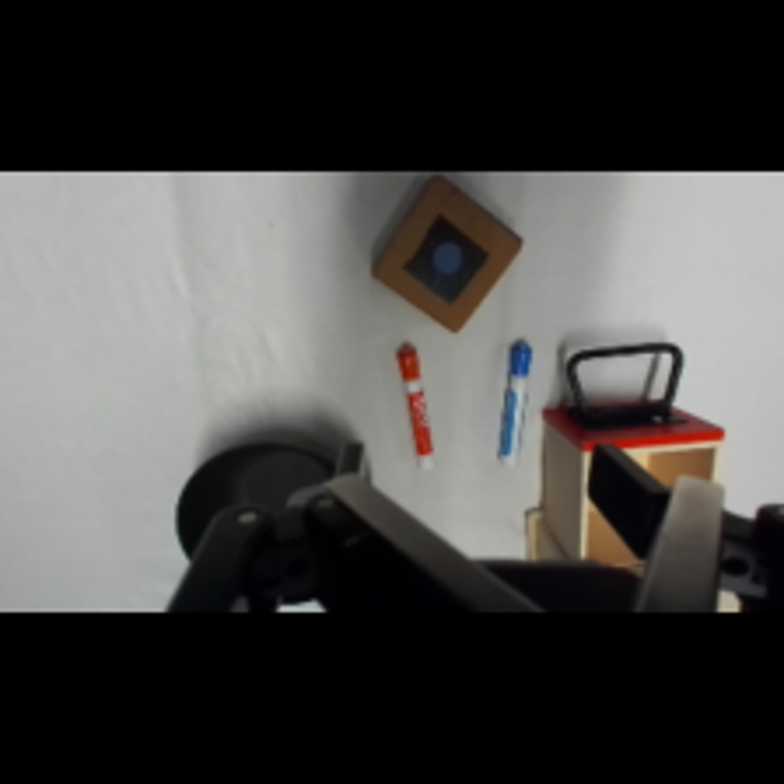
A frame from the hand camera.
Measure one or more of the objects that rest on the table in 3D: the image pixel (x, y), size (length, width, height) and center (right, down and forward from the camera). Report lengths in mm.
- blue marker: [512, 421], [125, 23, 17], [121, 14, 421] mm

